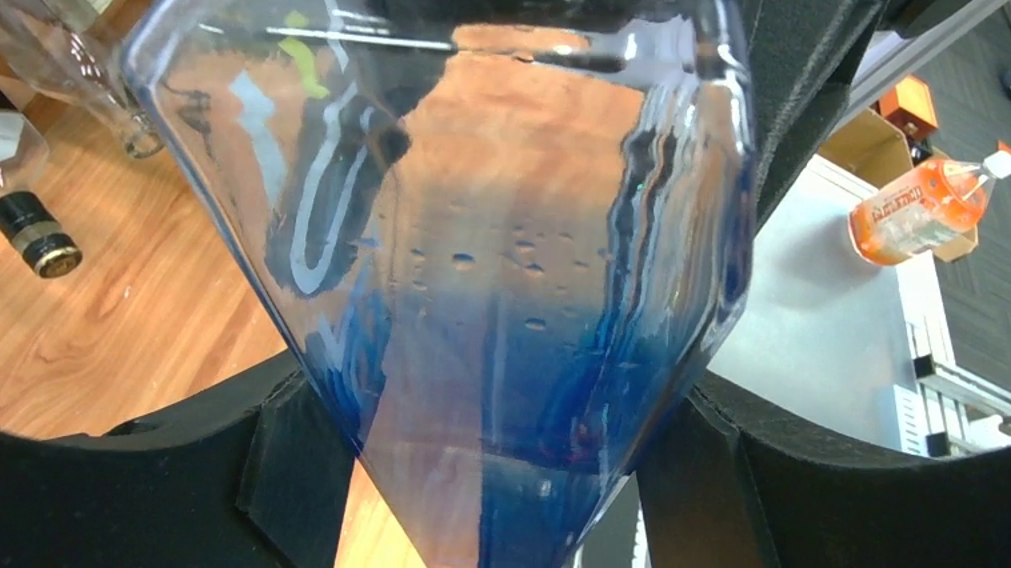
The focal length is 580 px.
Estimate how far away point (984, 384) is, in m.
0.776
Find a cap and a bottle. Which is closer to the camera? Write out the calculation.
Cap: pixel (34, 234), depth ≈ 37.1 cm
Bottle: pixel (926, 208), depth ≈ 75.1 cm
Depths: 37.1 < 75.1
Closer to the camera: cap
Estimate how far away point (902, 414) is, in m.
0.711
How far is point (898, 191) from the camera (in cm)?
79.7
